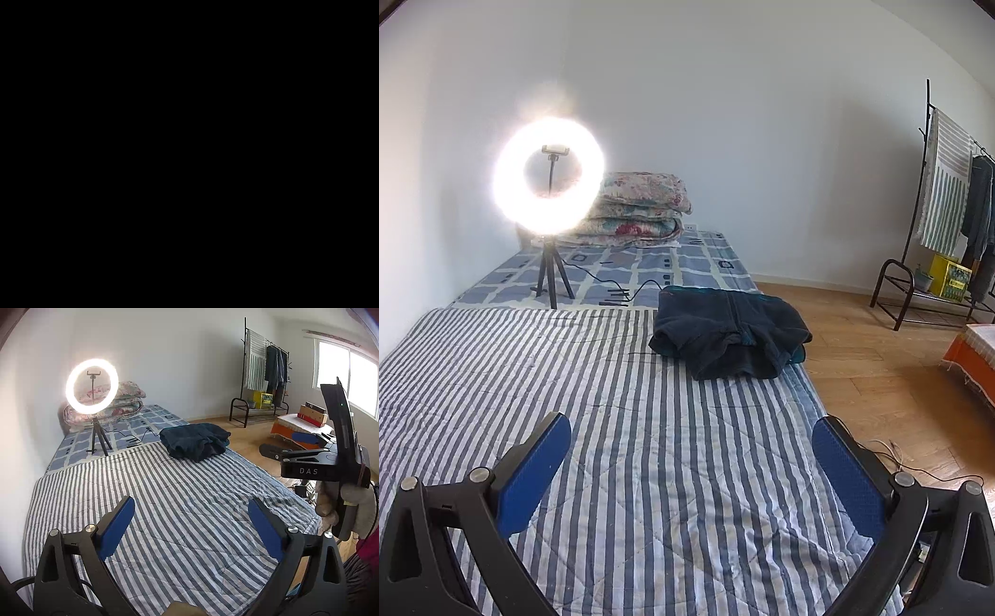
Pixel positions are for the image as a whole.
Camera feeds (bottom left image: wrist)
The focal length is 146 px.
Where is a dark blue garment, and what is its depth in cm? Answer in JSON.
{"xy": [195, 441], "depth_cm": 63.7}
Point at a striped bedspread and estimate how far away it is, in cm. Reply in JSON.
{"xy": [190, 521], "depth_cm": 36.4}
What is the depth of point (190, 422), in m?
2.094
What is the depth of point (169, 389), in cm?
174.6
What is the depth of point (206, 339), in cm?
157.1
